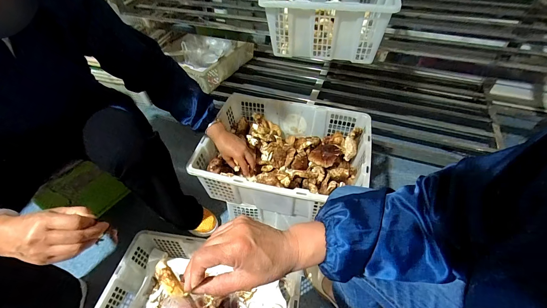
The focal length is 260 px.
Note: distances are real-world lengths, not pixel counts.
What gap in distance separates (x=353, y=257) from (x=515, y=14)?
1.341m

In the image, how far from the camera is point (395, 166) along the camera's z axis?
1.116 meters

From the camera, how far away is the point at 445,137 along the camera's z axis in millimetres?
1188

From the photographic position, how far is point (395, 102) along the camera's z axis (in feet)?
4.369

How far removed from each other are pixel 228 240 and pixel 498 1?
140.7 centimetres

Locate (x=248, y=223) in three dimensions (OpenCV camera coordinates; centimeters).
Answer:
(-3.1, 8.5, 31.8)

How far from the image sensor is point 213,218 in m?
0.907

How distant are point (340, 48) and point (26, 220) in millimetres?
767

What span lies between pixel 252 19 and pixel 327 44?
43.4 cm

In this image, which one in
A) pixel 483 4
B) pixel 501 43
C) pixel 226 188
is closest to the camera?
pixel 226 188

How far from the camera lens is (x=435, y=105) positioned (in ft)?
4.309

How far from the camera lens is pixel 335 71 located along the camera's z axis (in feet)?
4.863

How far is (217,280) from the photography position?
0.992 feet

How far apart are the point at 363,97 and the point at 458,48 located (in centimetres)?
52.1

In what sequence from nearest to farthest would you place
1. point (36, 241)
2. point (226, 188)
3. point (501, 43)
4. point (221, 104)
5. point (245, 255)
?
point (245, 255) → point (36, 241) → point (226, 188) → point (501, 43) → point (221, 104)

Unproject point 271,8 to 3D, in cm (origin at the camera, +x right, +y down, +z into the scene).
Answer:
(-0.5, -37.5, 67.2)

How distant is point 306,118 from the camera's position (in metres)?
0.900

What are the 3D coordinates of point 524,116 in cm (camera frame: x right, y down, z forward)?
(124.2, -18.5, 128.8)

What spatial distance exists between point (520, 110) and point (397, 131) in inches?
26.09

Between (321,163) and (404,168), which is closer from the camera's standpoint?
(321,163)

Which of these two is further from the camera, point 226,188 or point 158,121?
point 158,121

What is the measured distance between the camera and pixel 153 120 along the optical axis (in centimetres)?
115.0

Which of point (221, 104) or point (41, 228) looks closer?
point (41, 228)
